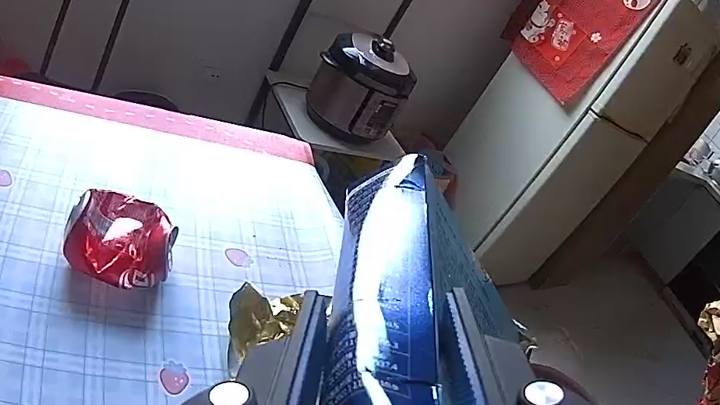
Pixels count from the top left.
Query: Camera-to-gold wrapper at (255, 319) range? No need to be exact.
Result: About 39 cm from the camera.
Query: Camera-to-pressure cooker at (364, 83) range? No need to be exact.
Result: About 126 cm from the camera.
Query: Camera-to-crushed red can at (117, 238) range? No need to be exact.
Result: About 36 cm from the camera.
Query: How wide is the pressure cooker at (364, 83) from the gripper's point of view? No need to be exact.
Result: Close to 26 cm.
